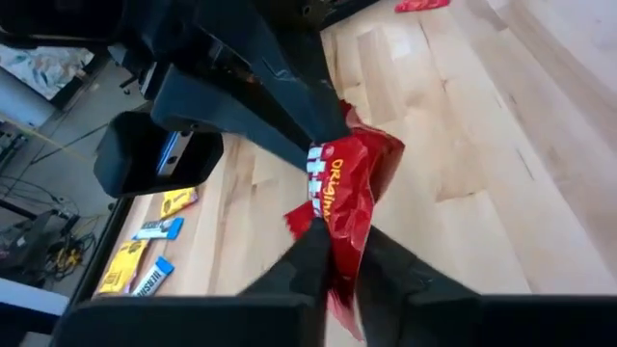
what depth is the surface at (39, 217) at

It's 2635 millimeters away.

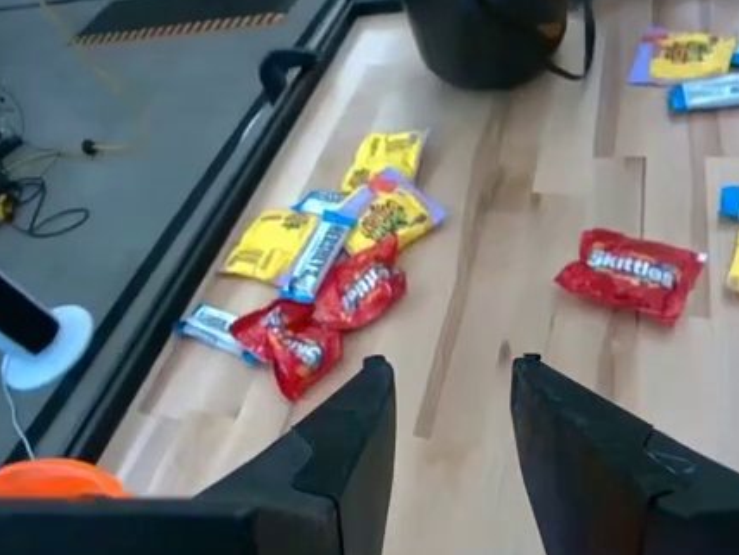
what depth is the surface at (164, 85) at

It's 2718 millimeters away.

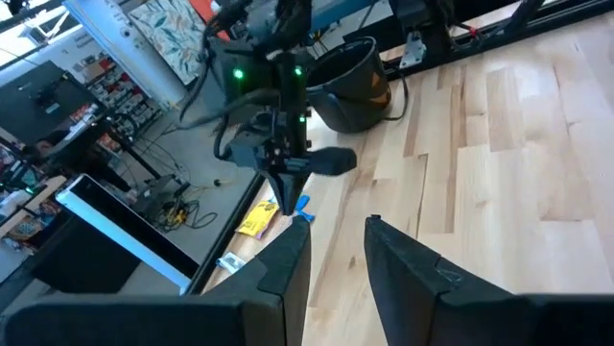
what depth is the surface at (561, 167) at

It's 364 millimeters away.

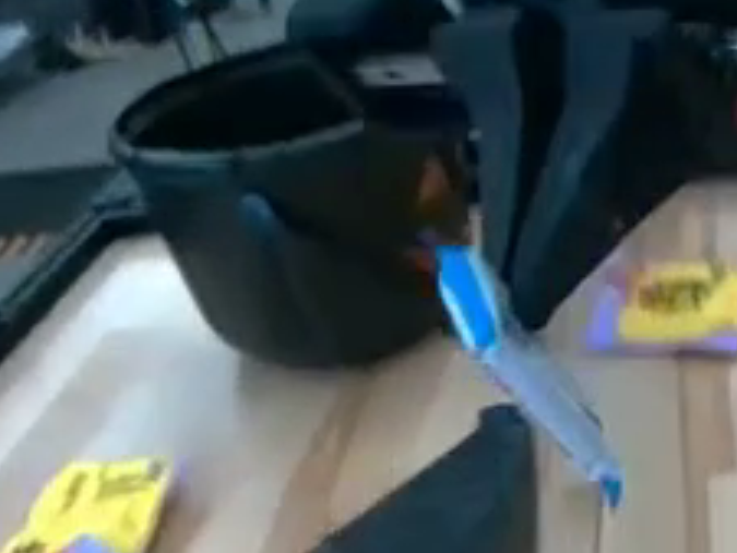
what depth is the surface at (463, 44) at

It's 282 millimeters away.

